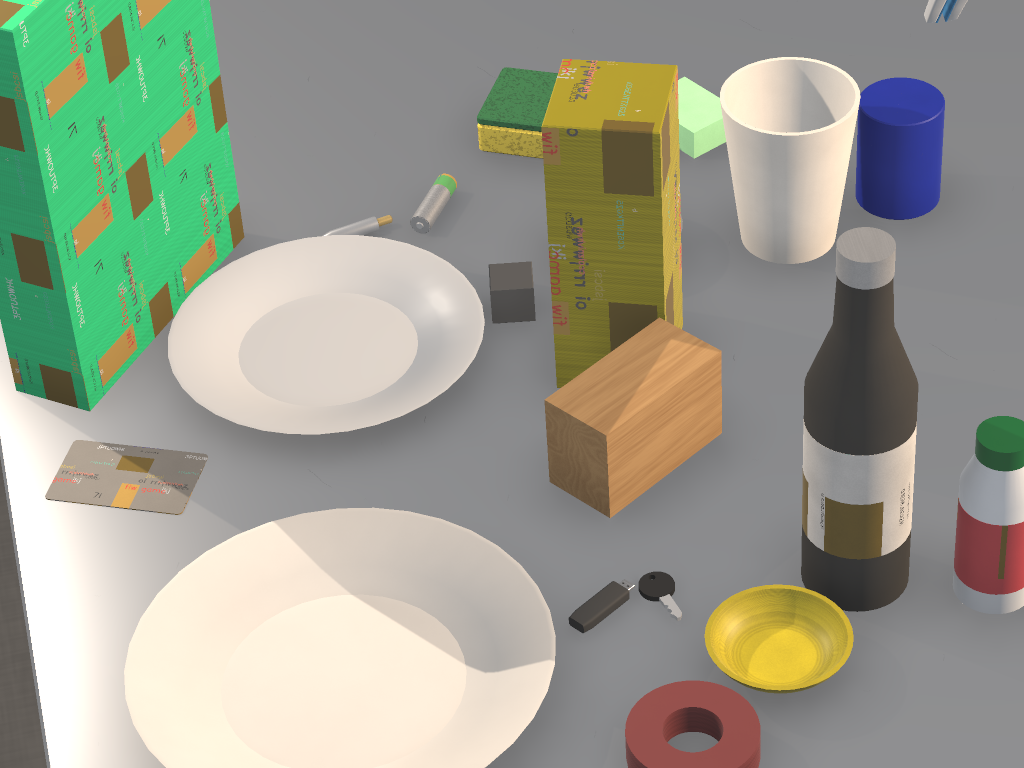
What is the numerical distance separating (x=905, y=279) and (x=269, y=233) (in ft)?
1.374

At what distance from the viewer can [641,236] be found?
5.182 feet

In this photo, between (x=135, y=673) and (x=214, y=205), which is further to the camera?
(x=214, y=205)

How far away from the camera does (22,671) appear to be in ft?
8.225

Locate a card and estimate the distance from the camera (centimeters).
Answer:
[127,477], 162.4 centimeters

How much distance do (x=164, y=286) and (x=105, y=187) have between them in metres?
0.112

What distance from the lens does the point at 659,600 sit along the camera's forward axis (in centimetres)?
151.9

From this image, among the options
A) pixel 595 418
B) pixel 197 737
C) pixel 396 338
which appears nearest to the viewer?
pixel 197 737

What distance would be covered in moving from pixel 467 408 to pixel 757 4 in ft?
1.600

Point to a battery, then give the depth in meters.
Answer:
[433, 203], 1.799 meters

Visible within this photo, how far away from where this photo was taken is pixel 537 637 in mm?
1473

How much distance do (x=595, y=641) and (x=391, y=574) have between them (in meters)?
0.125

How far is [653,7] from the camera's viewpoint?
6.541ft

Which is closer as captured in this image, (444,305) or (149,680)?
(149,680)

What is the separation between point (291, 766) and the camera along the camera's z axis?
4.708 ft

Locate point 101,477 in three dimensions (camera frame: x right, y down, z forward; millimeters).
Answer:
(-245, 56, 1626)

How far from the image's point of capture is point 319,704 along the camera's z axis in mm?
1468

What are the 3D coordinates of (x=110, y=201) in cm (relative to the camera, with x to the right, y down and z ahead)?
(-24.1, -11.0, 163.6)

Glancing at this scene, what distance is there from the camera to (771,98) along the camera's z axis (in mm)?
1748
